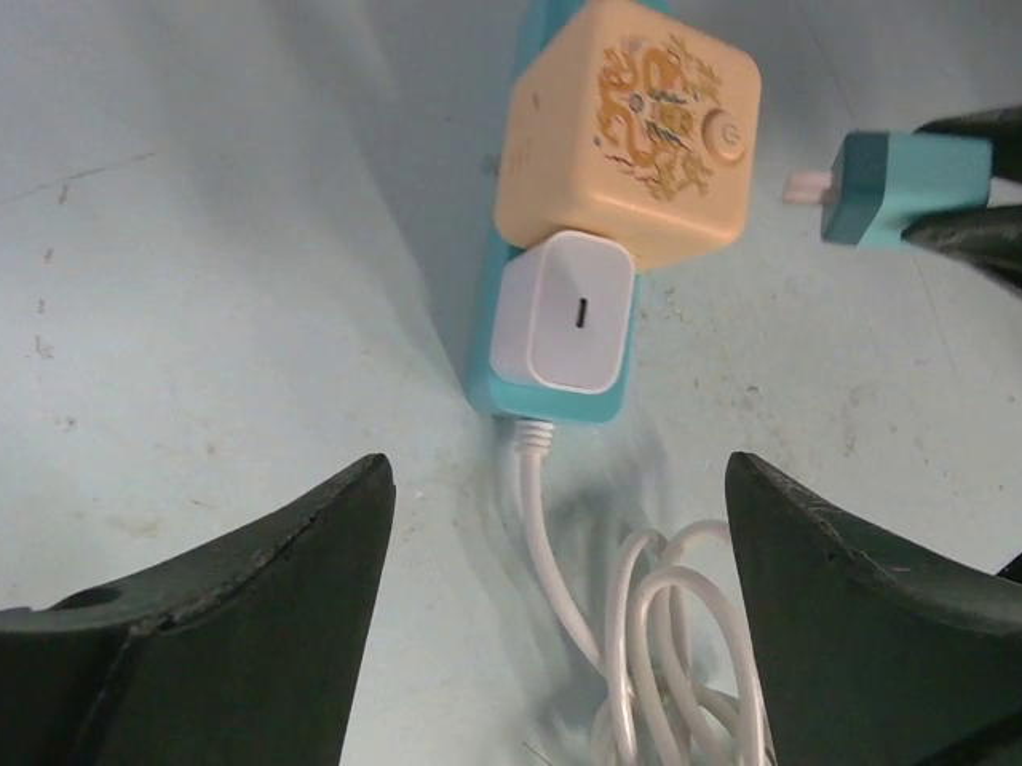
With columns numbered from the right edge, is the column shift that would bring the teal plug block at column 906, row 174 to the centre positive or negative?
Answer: positive
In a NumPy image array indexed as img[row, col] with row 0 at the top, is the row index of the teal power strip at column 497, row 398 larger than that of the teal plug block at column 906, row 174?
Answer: yes
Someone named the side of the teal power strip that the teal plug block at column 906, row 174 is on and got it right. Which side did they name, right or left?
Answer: right
